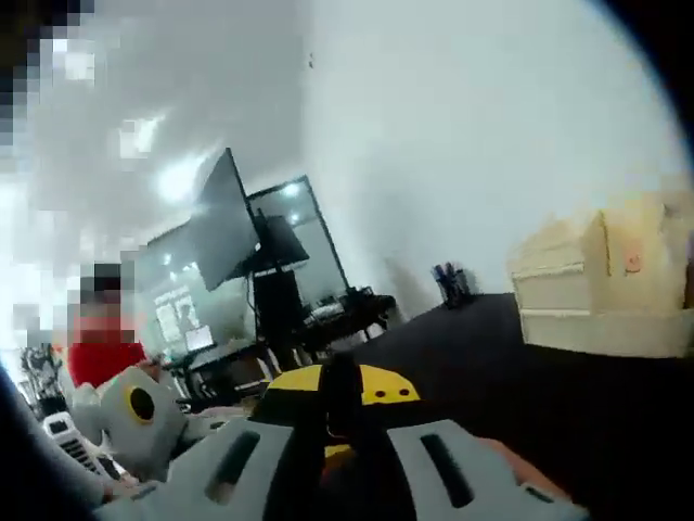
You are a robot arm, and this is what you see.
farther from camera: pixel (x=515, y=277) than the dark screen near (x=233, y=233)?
No
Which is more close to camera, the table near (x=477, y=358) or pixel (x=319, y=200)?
table near (x=477, y=358)
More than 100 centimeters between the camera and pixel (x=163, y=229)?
Yes
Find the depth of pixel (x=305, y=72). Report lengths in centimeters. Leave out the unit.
125.0
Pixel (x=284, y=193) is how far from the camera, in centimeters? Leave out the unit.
261.3
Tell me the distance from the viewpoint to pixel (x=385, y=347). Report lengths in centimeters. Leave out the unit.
55.7
